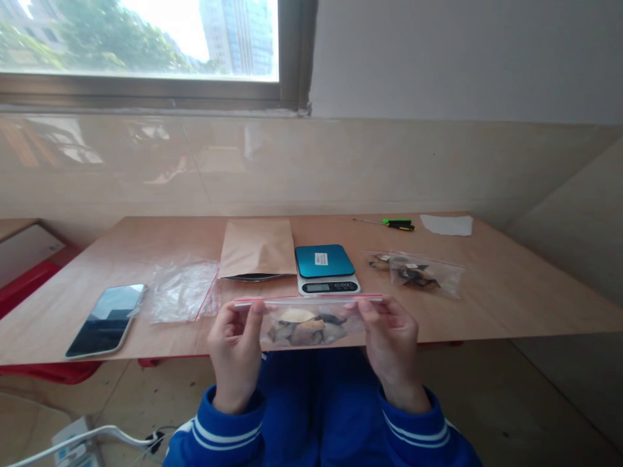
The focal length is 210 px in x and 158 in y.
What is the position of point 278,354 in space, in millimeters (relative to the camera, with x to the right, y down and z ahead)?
(-74, 357, 448)

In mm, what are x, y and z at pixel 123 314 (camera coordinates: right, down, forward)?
(-352, 201, 358)

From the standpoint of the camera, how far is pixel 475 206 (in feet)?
2.625

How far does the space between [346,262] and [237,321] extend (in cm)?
32.3

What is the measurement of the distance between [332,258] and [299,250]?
9.1 centimetres

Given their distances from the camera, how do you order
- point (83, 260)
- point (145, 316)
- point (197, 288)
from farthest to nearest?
point (83, 260) → point (197, 288) → point (145, 316)

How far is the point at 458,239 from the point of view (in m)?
0.669

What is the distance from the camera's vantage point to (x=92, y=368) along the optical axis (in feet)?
2.340

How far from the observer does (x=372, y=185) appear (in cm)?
66.7

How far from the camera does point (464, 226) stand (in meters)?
0.733

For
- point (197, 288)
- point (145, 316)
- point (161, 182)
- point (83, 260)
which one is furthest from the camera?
point (161, 182)

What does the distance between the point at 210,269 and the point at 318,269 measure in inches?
10.15

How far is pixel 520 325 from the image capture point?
427 millimetres

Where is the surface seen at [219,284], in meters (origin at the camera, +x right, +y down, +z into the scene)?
(-0.207, 0.153, 0.449)

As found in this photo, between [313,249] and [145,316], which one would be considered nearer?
[145,316]

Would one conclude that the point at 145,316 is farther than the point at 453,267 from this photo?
No

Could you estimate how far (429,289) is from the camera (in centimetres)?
46.9

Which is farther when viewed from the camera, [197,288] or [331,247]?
[331,247]

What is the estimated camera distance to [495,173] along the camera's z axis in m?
0.717

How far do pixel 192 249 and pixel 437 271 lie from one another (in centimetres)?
61.1

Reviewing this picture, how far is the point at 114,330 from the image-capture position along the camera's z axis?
334 mm

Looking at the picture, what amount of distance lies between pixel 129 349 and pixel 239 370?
10.80 inches

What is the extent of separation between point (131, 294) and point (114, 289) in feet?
0.159
